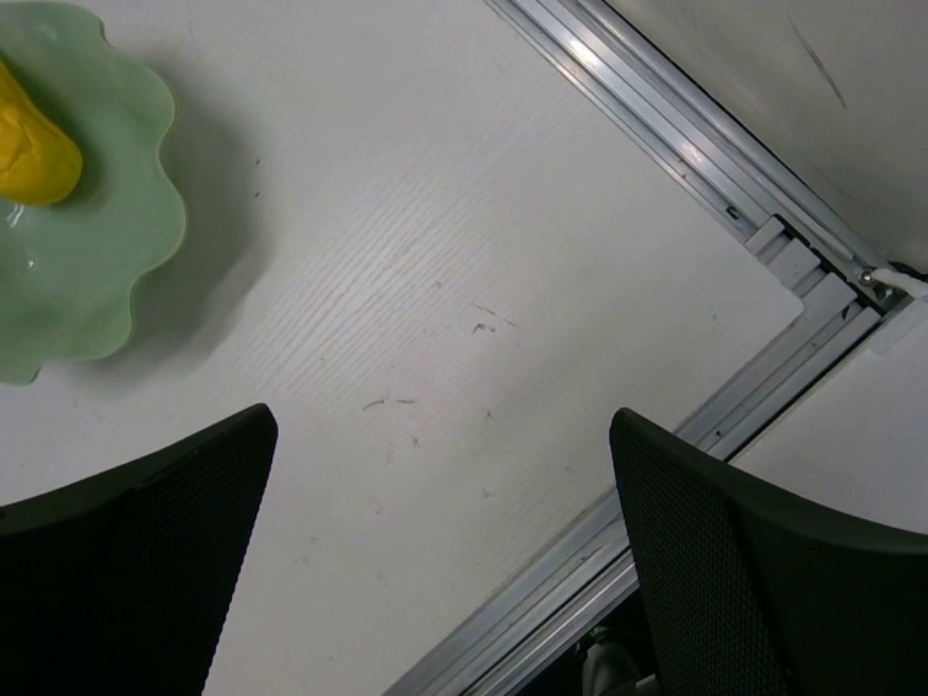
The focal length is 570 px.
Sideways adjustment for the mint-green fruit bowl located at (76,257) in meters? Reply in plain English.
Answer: Something like 0.270 m left.
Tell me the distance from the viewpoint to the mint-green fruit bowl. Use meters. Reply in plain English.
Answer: Estimated at 0.397 m.
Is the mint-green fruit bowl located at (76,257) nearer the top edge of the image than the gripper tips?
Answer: Yes.
